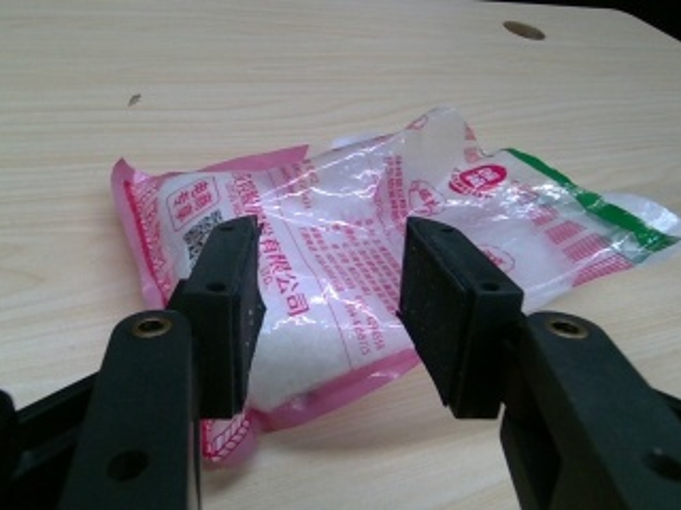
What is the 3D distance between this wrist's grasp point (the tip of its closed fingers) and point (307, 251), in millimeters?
65

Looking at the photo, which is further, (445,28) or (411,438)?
(445,28)

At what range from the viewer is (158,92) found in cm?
30.6

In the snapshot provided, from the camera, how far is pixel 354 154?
8.06 inches

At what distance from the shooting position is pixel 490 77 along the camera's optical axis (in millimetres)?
440

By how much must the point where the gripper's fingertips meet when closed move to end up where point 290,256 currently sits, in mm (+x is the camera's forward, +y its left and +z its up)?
(60, 19, 2)

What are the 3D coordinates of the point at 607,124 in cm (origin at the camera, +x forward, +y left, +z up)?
(42.5, -23.3, 11.5)

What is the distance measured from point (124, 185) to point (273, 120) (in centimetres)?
12.8

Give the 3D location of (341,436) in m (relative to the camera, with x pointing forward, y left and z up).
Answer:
(0.179, 0.000, -0.070)

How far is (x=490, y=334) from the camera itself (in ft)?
0.27

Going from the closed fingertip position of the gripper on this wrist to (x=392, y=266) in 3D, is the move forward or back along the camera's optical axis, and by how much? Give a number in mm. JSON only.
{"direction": "forward", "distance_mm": 74}

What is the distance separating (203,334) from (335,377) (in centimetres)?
9.2

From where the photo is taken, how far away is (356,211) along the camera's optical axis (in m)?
0.20

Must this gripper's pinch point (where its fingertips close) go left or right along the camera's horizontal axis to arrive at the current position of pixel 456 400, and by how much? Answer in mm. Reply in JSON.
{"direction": "right", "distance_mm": 21}

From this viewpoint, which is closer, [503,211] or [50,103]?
[503,211]

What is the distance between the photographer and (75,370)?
16.9cm

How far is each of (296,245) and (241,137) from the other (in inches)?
5.72

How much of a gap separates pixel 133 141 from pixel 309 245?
15.6 cm

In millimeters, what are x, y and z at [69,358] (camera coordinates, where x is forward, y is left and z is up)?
(172, 106, -41)

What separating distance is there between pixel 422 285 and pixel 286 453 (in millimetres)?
105

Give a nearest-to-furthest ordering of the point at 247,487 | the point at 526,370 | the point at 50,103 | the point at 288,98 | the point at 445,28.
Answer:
the point at 526,370 < the point at 247,487 < the point at 50,103 < the point at 288,98 < the point at 445,28

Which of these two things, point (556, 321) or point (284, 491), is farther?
point (284, 491)

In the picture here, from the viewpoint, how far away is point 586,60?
52.7cm

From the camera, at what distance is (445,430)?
0.19 m

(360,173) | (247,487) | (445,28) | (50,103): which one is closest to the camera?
(247,487)

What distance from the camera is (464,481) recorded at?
0.591ft

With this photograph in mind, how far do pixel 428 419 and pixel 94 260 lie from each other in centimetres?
16.4
